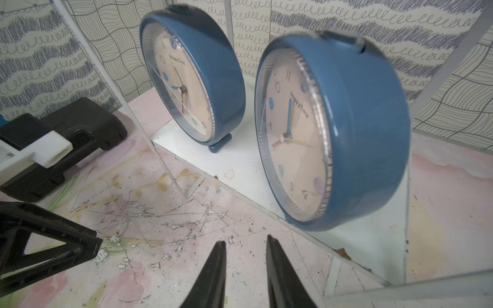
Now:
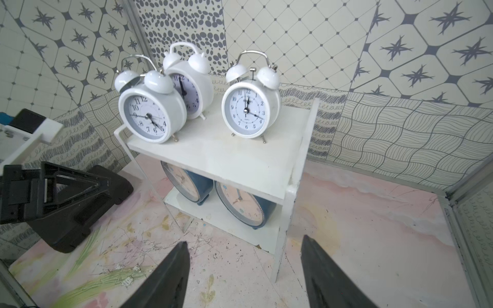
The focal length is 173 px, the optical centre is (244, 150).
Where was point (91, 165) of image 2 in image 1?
[77, 96]
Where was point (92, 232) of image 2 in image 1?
[67, 180]
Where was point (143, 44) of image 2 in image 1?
out of view
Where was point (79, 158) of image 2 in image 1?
[59, 84]
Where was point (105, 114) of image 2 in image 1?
[94, 27]
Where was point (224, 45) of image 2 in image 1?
out of view
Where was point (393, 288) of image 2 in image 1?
out of view
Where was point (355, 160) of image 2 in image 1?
[459, 127]
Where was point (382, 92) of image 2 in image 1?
out of view
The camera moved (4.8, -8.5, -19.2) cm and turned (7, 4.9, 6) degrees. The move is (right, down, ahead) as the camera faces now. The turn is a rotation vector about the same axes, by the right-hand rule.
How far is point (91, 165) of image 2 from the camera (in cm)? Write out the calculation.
Same point in image 1: (77, 96)
Lens distortion: small
With the camera's turn undone = (77, 96) rotated by (-7, -4.9, -6) degrees = (47, 134)
Disparity in x = 47 − 91 = -44 px
Pixels from centre = 47 − 244 = -197 px
Depth = (focal length × move right − pixels from centre × move ahead) / disparity = (173 × 4.8 − (-197) × (-19.2)) / (-44) = (830.4 − 3782.4) / (-44) = -2952 / (-44) = 67.1 cm
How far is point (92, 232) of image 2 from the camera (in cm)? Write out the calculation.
Same point in image 1: (67, 180)
Lens distortion: small, but non-square pixels can throw off triangulation
Depth ≈ 53.8 cm
